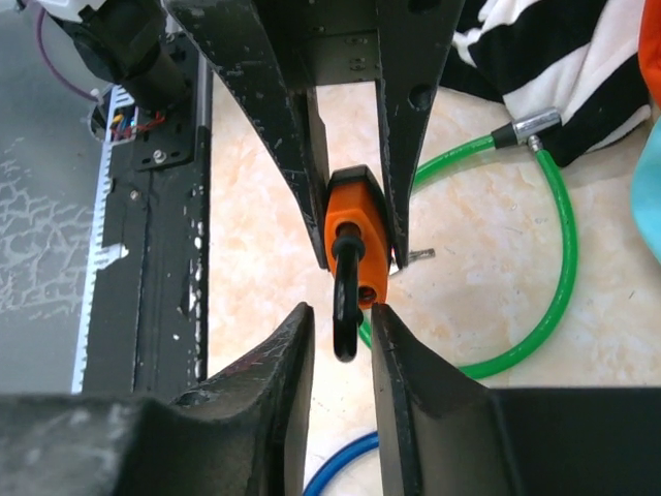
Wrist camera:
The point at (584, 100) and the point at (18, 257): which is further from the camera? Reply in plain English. The more distant is the point at (18, 257).
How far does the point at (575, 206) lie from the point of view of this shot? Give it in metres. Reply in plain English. Around 0.371m.
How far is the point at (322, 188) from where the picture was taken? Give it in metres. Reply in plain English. Approximately 0.174m.
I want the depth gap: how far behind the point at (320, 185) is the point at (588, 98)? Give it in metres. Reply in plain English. Approximately 0.187m.
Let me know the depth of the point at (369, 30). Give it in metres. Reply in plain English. Approximately 0.144m.
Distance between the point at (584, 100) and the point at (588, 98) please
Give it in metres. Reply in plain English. They're about 0.003m apart.
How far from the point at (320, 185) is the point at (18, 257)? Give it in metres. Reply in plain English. Looks like 0.476m.
